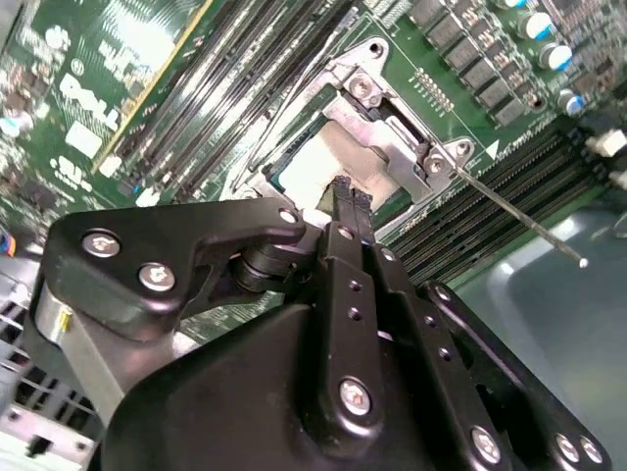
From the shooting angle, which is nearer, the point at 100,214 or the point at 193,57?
the point at 100,214

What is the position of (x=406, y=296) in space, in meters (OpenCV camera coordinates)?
(0.024, 0.016, 0.099)

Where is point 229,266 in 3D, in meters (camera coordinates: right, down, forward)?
(-0.023, 0.009, 0.109)

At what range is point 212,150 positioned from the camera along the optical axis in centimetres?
17.1

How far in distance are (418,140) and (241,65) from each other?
0.254 feet

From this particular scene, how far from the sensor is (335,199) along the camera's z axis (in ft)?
0.476

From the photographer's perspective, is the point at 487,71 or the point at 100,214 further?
the point at 487,71

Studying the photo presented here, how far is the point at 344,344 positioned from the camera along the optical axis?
72mm

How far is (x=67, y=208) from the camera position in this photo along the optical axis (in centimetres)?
19.5

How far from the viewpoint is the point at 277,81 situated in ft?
0.504

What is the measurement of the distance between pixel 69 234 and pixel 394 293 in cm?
7.4

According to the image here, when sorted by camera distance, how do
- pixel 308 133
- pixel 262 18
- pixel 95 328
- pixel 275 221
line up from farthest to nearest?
1. pixel 308 133
2. pixel 262 18
3. pixel 275 221
4. pixel 95 328

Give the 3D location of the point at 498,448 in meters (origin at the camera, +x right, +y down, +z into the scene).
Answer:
(0.032, 0.037, 0.065)

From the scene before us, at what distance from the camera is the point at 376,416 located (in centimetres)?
6.1

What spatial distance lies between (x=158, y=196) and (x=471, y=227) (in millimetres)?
145

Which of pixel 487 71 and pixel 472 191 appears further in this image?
pixel 472 191

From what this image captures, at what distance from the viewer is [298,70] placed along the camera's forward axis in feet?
0.496

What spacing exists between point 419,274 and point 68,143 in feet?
0.591

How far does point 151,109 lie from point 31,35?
0.186ft

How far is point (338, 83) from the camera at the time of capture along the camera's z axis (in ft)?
0.503

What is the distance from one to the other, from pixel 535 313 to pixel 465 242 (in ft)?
0.143

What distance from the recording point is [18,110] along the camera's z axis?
0.167m

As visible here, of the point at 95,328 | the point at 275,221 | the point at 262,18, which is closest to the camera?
the point at 95,328
